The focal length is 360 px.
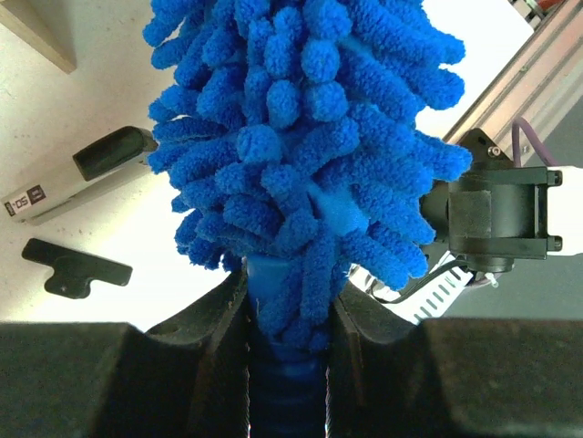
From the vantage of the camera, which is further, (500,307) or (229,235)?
(500,307)

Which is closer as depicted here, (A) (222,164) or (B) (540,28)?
(A) (222,164)

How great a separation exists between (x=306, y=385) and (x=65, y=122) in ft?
1.203

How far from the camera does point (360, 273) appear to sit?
0.397 m

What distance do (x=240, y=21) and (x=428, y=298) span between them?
1.278 ft

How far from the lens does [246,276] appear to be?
115mm

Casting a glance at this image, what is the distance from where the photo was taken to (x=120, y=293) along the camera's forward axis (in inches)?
14.25

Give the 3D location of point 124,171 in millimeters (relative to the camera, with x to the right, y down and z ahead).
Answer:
(-166, -47, 352)

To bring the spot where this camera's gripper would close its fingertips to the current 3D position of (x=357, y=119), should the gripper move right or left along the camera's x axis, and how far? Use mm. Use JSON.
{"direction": "right", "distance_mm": 17}

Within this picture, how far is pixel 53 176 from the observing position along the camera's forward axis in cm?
30.9

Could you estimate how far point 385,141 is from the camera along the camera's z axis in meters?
0.083

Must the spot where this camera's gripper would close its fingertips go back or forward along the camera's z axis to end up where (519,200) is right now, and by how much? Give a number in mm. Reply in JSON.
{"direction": "forward", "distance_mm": 111}

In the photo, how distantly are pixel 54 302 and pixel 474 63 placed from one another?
0.520 m

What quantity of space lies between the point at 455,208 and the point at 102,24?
1.234ft

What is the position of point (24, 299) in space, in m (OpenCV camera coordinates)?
(-0.264, 0.080, 0.349)

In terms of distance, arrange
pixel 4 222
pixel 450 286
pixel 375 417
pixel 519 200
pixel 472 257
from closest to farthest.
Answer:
pixel 375 417 < pixel 519 200 < pixel 472 257 < pixel 4 222 < pixel 450 286

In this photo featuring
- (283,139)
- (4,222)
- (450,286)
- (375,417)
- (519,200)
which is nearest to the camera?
(375,417)

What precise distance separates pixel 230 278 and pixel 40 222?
0.324m

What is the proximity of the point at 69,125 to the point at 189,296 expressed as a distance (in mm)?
208

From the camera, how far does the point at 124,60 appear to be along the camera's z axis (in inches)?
14.02

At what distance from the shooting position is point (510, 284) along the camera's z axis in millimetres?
422

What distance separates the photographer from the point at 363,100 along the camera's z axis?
0.276 ft

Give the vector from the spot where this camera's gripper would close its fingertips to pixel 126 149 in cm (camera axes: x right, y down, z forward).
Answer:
(-14.1, -7.8, 15.7)

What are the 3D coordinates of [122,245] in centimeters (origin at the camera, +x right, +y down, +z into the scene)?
(-17.2, 2.7, 36.1)

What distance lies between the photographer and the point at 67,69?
0.343 meters

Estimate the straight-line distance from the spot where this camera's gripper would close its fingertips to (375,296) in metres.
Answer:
0.275

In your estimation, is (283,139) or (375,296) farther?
(375,296)
